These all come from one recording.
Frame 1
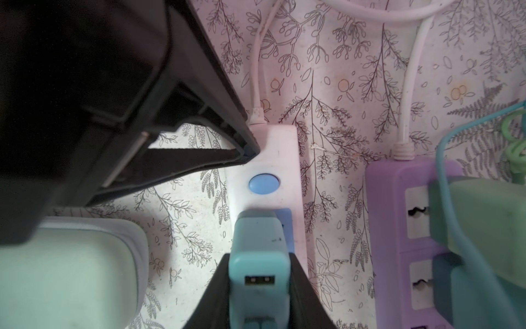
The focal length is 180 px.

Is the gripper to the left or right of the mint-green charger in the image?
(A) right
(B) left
(A)
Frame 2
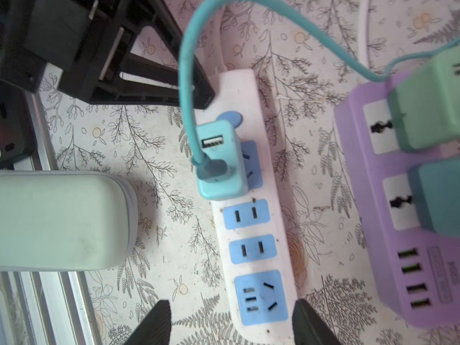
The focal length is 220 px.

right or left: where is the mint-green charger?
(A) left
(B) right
(B)
